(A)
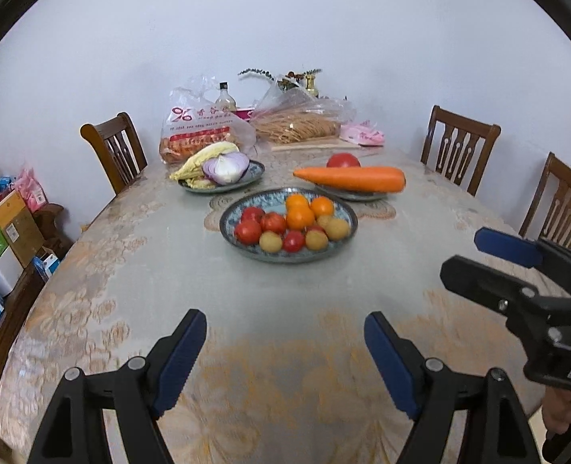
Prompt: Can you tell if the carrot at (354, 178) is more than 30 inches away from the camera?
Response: no

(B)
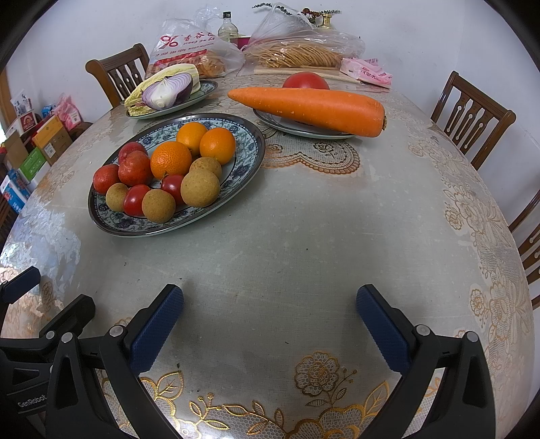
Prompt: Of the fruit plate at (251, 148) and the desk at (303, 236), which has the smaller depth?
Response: The desk is closer.

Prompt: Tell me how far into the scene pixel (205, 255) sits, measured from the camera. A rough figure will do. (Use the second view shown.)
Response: Pixel (205, 255) sits about 5 inches away.

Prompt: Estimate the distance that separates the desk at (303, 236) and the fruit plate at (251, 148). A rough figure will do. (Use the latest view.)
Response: Roughly 4 inches in a straight line.

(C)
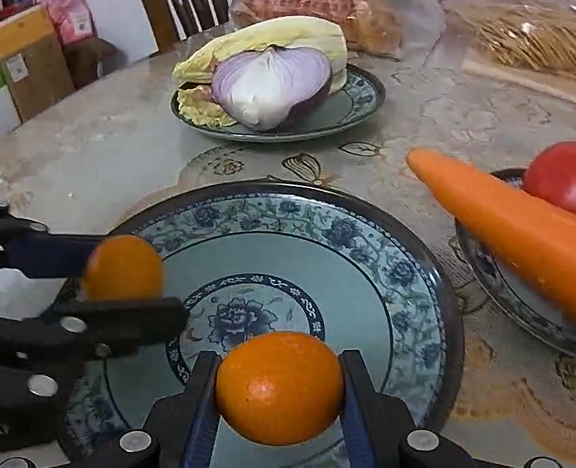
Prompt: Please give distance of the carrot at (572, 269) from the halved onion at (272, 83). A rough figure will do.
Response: Close to 9 inches.

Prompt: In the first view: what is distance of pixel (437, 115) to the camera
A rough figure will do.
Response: About 39 inches.

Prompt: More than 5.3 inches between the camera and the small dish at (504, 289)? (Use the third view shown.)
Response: yes

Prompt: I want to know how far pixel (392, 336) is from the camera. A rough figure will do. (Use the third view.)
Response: That's 6 inches.

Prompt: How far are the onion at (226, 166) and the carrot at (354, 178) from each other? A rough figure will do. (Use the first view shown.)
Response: Around 9 inches.

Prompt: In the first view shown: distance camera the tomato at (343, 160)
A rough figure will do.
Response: Around 17 inches.

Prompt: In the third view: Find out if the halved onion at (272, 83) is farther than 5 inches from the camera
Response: yes

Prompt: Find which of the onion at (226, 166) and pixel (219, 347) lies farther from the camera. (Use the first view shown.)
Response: That would be the onion at (226, 166).

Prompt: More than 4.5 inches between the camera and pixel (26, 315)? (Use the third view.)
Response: yes

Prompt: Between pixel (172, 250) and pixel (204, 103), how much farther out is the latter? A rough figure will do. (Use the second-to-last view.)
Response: Pixel (204, 103) is 6 inches farther back.

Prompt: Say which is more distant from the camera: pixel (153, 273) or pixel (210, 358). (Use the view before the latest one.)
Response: My answer is pixel (153, 273).

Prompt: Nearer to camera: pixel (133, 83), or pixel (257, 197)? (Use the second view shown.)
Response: Looks like pixel (257, 197).

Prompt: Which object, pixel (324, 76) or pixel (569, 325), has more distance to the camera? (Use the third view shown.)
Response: Looks like pixel (324, 76).

